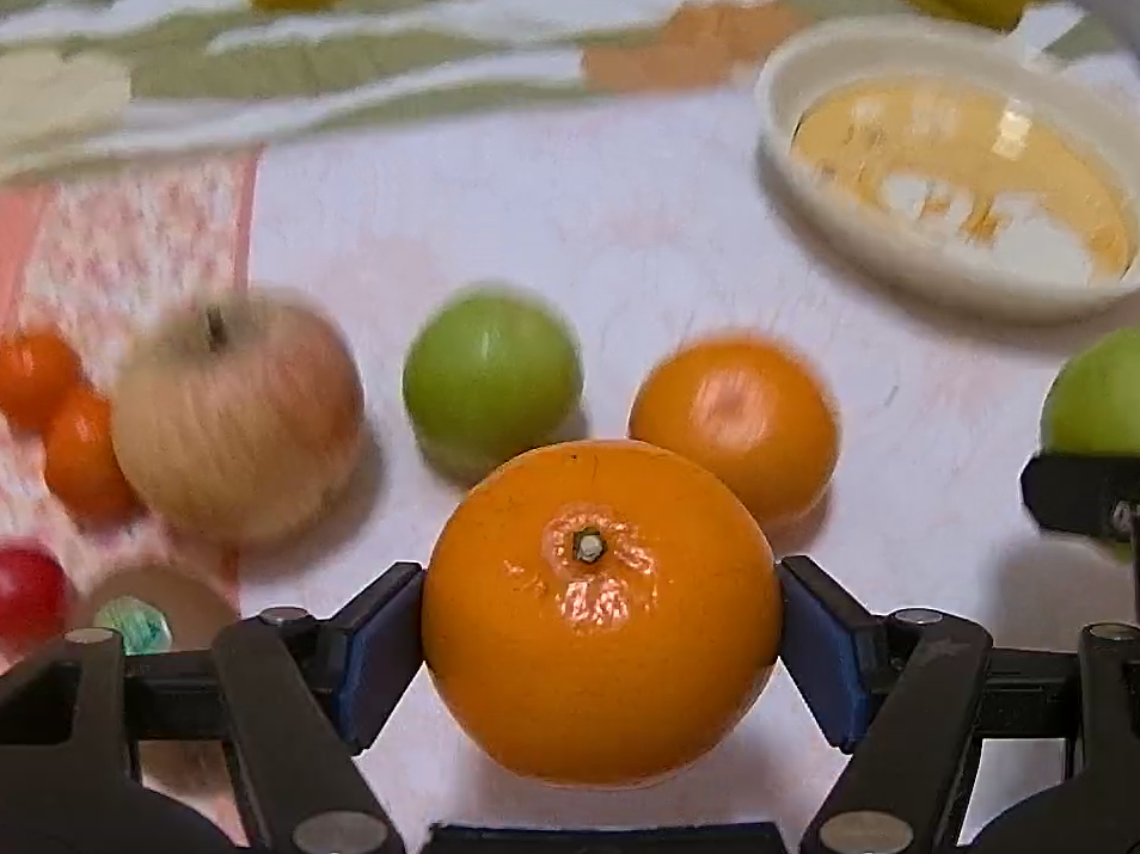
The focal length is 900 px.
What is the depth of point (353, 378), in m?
0.240
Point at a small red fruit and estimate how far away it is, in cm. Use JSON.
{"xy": [18, 584], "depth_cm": 20.9}
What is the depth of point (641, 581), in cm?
12.5
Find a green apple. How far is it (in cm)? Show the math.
Position in the image: (489, 380)
Edges: (410, 418), (570, 331)
Span in the image = sqrt((570 - 410)^2 + (418 - 331)^2) = 182 px
Actual span ≈ 5.2 cm
Depth = focal length * actual span / span in the image = 900 * 5.2 / 182 = 25.7 cm
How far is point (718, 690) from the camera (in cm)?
12.6
